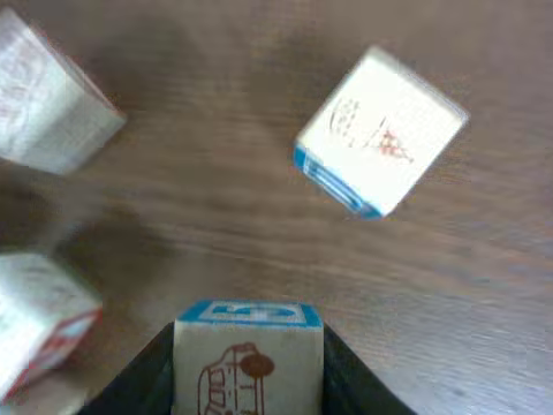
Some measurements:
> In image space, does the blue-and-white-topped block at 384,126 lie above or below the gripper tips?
Above.
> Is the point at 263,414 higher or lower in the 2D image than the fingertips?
Lower.
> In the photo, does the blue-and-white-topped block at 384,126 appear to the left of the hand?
No.
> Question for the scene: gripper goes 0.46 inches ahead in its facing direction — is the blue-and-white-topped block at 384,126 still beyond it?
Yes.
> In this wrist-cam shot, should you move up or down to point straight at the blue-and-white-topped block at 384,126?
Up.
